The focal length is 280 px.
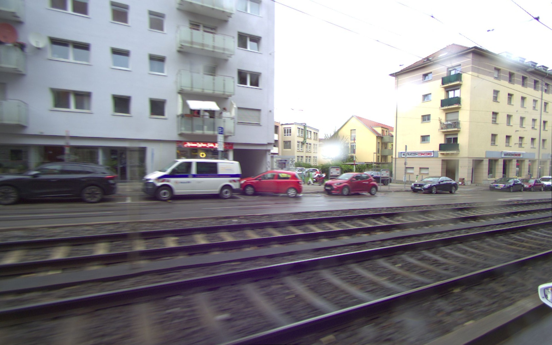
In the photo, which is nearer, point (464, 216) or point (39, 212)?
point (39, 212)

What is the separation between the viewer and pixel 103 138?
17494 mm

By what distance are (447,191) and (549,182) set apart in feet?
72.8

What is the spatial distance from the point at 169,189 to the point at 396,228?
9976 millimetres

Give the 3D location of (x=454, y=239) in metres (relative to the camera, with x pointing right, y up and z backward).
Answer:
(4.19, -1.47, -6.73)

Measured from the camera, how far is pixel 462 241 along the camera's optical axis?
6.74 meters

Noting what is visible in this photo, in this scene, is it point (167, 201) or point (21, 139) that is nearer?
point (167, 201)

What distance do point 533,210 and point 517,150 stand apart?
3700 centimetres

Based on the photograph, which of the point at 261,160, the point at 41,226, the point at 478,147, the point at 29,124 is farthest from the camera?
the point at 478,147

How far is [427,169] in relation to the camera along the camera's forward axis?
3916 cm

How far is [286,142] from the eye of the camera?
218ft

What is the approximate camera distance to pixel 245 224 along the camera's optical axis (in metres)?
7.51

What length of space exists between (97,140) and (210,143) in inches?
273

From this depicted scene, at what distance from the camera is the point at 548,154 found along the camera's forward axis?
46263 millimetres

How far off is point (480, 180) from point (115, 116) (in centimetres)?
4140

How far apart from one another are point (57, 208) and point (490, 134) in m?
46.2

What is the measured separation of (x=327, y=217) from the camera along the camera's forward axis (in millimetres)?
8910

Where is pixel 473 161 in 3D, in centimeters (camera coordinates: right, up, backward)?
(2578, 168, -3737)

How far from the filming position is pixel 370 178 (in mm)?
19899

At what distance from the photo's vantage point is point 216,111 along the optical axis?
2060 centimetres

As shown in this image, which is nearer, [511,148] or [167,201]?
[167,201]

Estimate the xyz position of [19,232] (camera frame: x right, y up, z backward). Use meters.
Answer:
(-5.52, -1.19, -6.04)

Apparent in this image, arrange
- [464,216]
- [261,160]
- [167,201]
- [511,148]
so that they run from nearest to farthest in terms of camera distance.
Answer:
[464,216]
[167,201]
[261,160]
[511,148]
